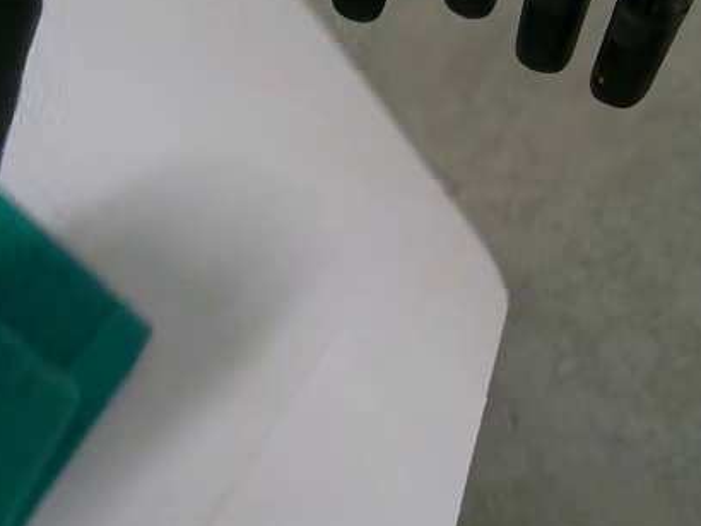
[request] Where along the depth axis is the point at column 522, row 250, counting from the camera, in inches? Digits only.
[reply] 24.2
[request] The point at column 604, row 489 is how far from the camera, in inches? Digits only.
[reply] 27.6
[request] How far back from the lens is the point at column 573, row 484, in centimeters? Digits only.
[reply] 71.2
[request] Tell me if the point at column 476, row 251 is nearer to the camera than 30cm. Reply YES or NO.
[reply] NO
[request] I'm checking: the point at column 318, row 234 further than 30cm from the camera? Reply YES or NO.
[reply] YES
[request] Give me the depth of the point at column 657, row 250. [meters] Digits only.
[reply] 0.574
